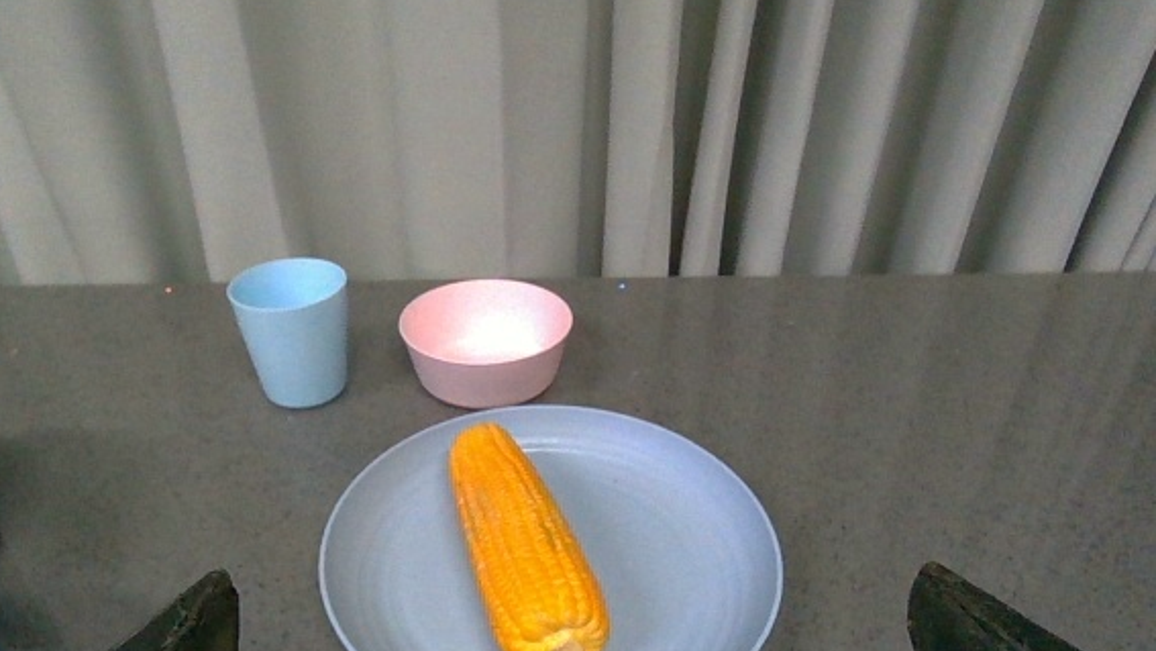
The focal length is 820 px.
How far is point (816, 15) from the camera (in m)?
0.598
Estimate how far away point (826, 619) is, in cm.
39.7
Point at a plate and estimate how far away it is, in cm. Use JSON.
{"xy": [677, 539], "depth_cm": 43.7}
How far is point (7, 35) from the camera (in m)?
0.609
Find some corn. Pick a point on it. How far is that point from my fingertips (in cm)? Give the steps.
Where the fingertips would meet: at (567, 590), depth ≈ 10.0 cm
Corn: at (537, 582), depth ≈ 35.4 cm
Forward = object depth - fingertip depth = 35.4 - 10.0 = 25.4 cm
Right of the fingertips ≈ 0.7 cm
Down from the fingertips ≈ 5.4 cm
Total distance = √(forward² + right² + down²) = √(25.4² + 0.7² + 5.4²) = 26.0 cm
